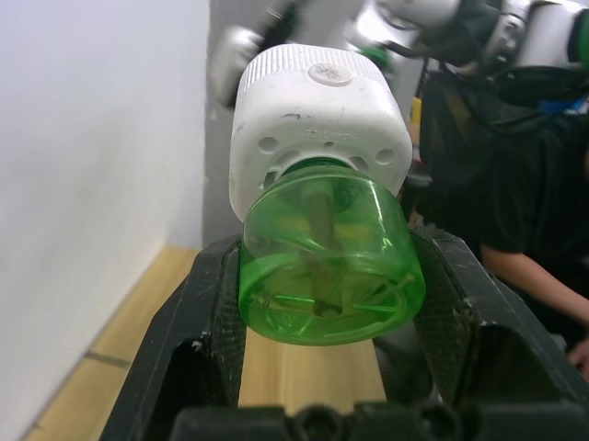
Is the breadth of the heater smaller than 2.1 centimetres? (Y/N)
N

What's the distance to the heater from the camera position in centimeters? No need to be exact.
~10 centimetres

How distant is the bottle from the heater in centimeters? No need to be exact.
~4 centimetres

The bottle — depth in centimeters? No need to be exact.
~7 centimetres

